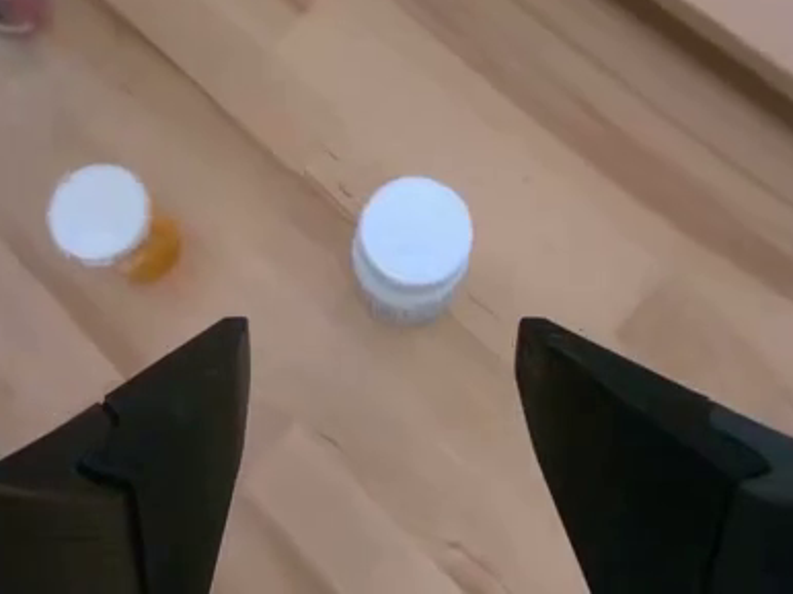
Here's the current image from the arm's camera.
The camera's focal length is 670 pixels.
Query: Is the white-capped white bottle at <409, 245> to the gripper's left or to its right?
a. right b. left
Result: a
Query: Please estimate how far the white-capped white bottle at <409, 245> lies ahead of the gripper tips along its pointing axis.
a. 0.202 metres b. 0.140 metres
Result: b
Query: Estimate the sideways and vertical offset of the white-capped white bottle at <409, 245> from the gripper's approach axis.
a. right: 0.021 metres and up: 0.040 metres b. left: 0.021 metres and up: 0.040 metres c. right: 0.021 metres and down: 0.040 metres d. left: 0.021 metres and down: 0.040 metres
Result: c
